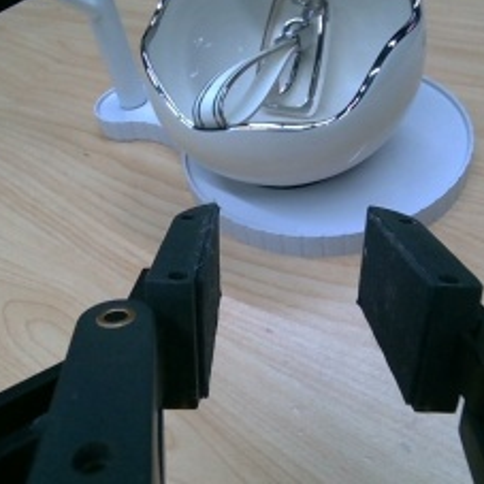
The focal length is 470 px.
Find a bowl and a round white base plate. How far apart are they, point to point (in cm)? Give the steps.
Bowl: at (282, 52), depth ~ 22.8 cm
Round white base plate: at (305, 220), depth ~ 23.0 cm
Gap in the image plane ~ 8.4 cm
Depth gap = 23.0 - 22.8 = 0.2 cm
Distance = sqrt(gap in the image plane**2 + depth gap**2) = sqrt(8.4**2 + 0.2**2) = 8.4 cm
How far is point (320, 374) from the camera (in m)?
0.19
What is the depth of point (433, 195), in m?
0.23
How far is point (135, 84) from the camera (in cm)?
32.1
